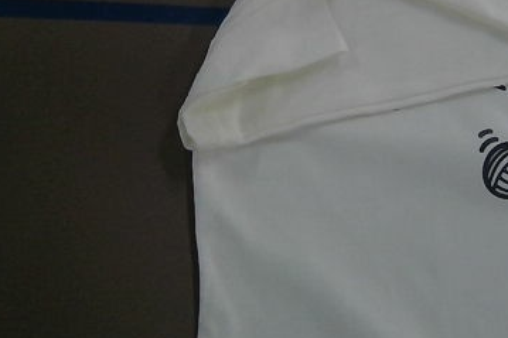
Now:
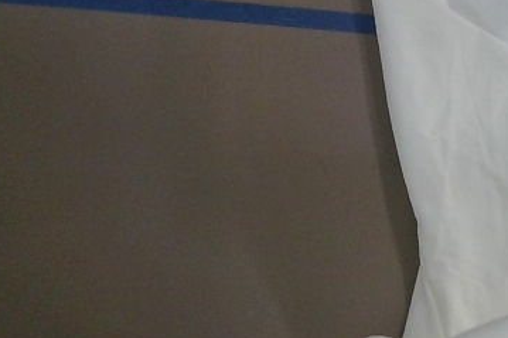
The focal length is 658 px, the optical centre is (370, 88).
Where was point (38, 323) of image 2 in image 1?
out of view
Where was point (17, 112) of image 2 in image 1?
out of view
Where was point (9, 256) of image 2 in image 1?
out of view
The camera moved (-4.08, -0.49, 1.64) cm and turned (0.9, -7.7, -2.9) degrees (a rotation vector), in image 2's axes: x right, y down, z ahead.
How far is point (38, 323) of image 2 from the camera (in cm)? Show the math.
Same point in image 1: out of view, so can't triangulate
Depth ~ 28.3 cm
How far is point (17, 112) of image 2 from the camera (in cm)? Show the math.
Same point in image 1: out of view, so can't triangulate
Depth ~ 30.0 cm
